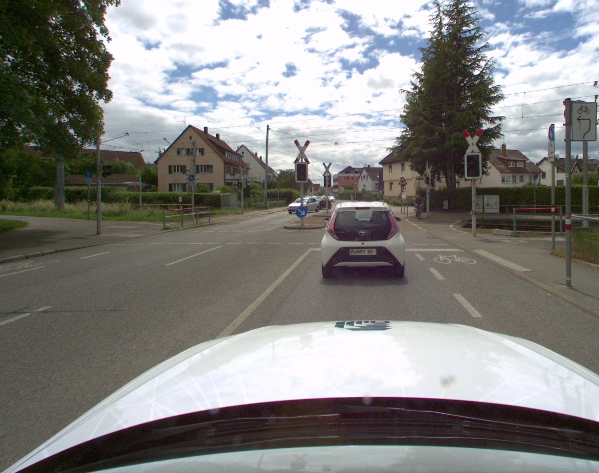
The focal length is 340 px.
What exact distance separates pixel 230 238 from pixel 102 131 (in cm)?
1012

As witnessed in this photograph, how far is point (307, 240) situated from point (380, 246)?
6340 millimetres

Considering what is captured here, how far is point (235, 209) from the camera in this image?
1378 inches

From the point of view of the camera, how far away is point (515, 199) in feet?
74.2

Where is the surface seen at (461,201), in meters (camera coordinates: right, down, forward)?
(12.97, -2.63, 24.99)

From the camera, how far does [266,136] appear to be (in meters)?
40.0

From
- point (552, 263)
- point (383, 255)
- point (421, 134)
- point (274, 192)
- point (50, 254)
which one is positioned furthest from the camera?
point (274, 192)

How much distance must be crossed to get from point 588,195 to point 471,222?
8.58 metres

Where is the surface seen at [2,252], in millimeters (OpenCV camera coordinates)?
(-8300, 321, 11441)

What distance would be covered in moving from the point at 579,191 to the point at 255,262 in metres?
23.7

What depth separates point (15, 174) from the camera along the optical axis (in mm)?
16889

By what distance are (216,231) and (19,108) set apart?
8.04m

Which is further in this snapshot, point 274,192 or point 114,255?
point 274,192

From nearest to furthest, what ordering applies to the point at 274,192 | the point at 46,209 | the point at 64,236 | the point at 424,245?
1. the point at 424,245
2. the point at 64,236
3. the point at 46,209
4. the point at 274,192

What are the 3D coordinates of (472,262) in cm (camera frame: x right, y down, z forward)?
(408, 62, 749)

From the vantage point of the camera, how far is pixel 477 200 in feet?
77.9

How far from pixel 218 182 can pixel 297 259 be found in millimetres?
50323

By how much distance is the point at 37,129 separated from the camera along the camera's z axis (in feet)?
37.3

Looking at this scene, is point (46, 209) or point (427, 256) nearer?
point (427, 256)

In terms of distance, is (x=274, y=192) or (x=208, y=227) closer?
(x=208, y=227)

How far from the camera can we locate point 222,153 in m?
58.9

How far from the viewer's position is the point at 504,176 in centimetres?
5070

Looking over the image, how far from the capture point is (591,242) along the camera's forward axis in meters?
6.61
